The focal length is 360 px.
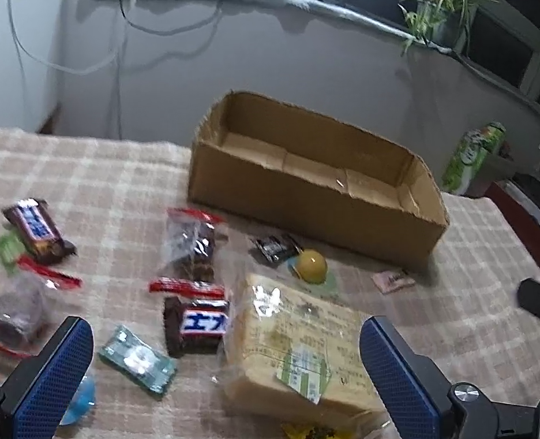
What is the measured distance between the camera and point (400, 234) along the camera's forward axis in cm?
32.3

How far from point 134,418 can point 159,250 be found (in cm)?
14.1

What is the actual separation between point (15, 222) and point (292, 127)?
339 millimetres

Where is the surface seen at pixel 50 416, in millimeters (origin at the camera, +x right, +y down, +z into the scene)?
(-53, 50, 66)

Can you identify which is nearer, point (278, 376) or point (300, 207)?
point (278, 376)

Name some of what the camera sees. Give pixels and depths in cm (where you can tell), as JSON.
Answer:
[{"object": "chocolate bar", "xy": [196, 325], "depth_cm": 21.4}, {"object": "bagged bread", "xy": [300, 353], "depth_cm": 18.9}, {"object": "cardboard box", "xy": [314, 178]}, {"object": "yellow ball-shaped sweet", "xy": [311, 265], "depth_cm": 29.4}, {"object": "checked cloth", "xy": [130, 182], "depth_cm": 33.0}, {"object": "small green packet", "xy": [137, 359], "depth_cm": 19.1}]

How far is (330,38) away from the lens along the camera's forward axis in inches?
28.79

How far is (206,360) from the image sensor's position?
0.214 metres

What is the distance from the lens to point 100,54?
0.651m

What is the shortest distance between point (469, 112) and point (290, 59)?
58.7cm

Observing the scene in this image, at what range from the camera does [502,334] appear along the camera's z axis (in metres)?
0.310

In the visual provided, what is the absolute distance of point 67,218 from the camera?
0.887ft

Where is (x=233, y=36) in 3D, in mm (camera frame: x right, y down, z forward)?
(-69, -394, 694)

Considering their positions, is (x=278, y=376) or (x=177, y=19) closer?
(x=278, y=376)

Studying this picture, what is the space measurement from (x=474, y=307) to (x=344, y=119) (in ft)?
2.096

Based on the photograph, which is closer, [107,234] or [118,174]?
[107,234]

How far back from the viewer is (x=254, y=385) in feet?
0.553

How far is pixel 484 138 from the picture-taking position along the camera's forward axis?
90.2cm
